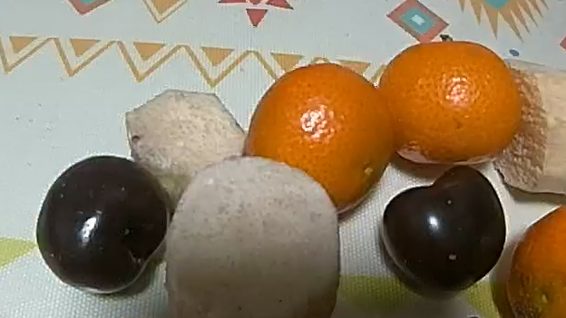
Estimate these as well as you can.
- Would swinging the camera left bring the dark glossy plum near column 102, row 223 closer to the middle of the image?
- Yes.
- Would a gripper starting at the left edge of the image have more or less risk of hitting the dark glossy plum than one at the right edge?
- More.
